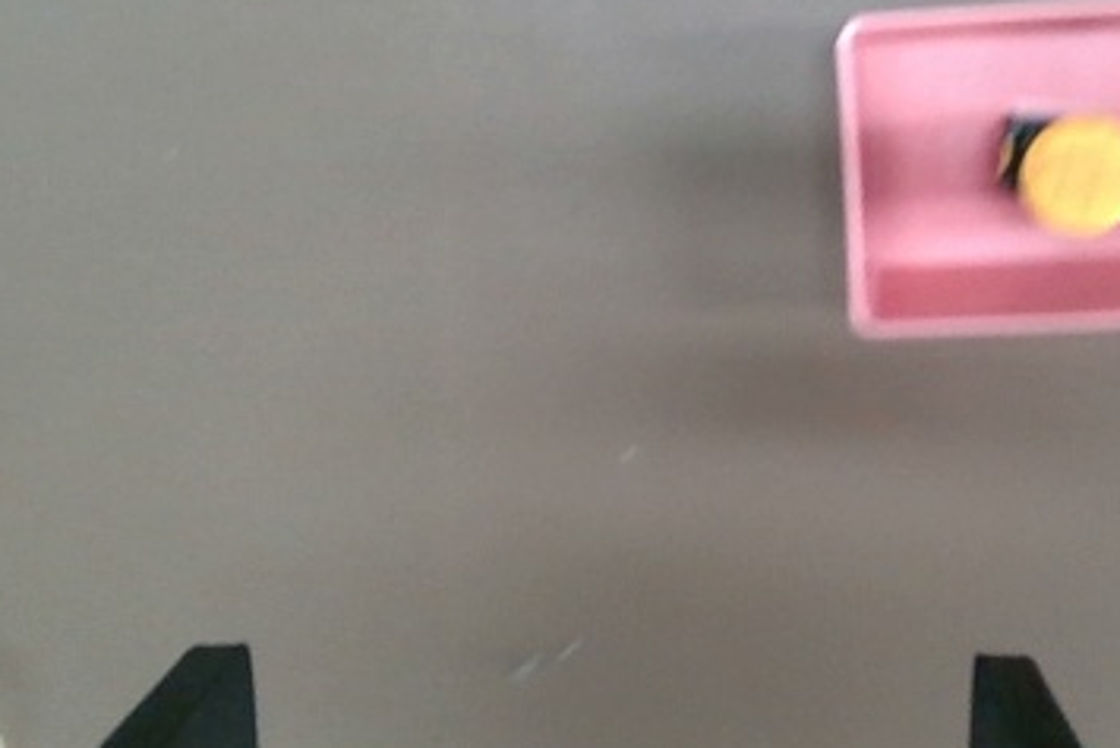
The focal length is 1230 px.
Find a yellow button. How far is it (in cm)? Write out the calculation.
Position in the image: (1086, 159)
Opposite edges: (1083, 115), (1083, 235)
Span in pixels = 235 - 115 = 120 px
Real span: about 3.9 cm
Depth = focal length * real span / span in pixels = 1230 * 3.9 / 120 = 40.0 cm
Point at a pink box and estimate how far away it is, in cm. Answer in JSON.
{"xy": [944, 260], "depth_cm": 48.9}
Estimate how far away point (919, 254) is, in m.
0.49
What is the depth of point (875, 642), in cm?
52.1
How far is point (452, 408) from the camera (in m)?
0.52
